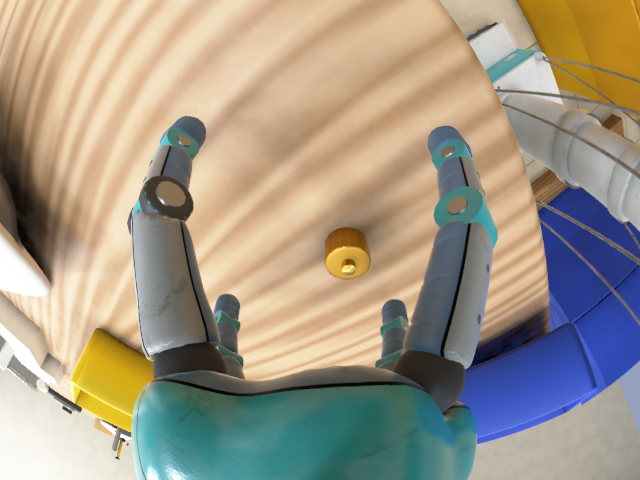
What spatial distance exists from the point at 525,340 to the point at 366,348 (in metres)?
0.239

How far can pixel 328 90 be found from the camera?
10.6 cm

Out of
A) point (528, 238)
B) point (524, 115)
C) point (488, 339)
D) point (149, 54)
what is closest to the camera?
point (149, 54)

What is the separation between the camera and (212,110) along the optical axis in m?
0.110

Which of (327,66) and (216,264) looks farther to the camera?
(216,264)

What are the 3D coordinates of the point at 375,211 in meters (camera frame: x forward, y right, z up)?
(0.146, 0.031, 0.016)

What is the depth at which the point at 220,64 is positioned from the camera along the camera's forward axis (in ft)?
0.316

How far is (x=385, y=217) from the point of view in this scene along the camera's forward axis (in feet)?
0.485

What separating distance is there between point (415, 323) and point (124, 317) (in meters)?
0.299

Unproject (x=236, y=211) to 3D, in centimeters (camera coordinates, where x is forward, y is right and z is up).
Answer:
(14.5, -4.8, 1.6)

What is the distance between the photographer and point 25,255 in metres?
0.095

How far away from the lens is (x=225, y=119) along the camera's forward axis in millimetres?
113

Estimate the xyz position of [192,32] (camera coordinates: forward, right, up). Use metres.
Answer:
(0.085, -0.059, 0.097)

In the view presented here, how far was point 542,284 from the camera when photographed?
0.627 ft

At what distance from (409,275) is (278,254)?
92 mm

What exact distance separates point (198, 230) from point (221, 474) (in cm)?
15.0

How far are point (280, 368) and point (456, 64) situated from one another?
0.307 meters

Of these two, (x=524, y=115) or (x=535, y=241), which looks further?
(x=524, y=115)

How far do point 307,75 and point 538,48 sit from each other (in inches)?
45.81

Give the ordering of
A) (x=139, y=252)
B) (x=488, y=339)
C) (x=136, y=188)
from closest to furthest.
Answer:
(x=139, y=252)
(x=136, y=188)
(x=488, y=339)

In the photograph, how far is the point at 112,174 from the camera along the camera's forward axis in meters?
0.126

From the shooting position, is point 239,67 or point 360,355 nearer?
point 239,67

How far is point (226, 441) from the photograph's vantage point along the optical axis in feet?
0.087
